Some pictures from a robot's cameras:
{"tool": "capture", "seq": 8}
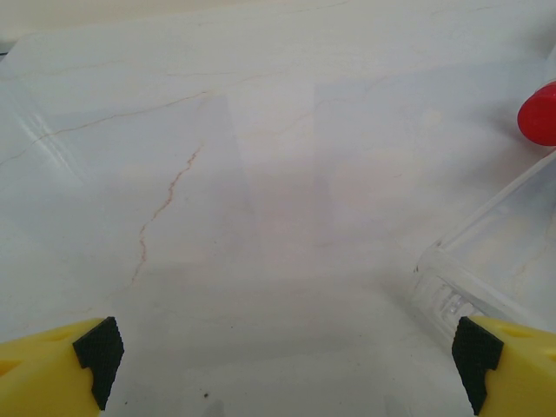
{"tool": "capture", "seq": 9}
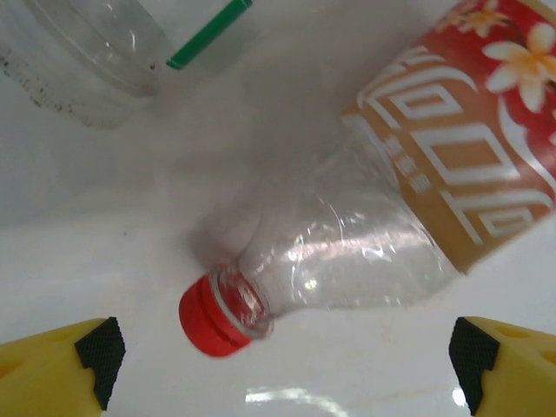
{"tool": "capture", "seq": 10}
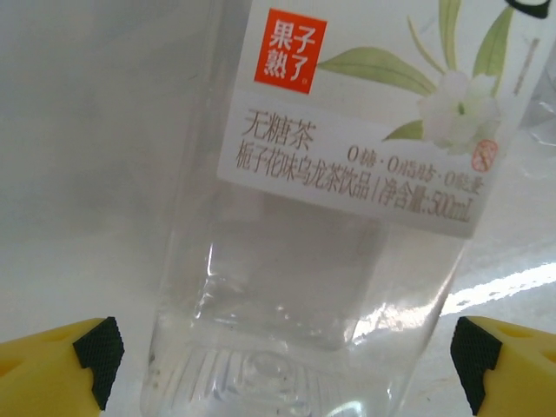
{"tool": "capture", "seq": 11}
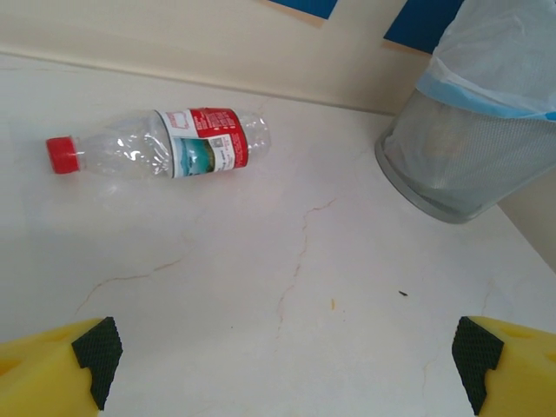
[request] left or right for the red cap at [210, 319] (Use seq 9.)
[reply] left
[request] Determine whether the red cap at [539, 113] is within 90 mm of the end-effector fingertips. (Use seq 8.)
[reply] no
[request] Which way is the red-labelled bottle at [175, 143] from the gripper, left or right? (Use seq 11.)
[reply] left
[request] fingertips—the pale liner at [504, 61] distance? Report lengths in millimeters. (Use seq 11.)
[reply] 433 mm
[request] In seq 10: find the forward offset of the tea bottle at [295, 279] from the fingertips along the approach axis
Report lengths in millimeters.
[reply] 34 mm
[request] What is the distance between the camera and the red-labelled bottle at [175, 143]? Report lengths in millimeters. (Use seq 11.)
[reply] 334 mm
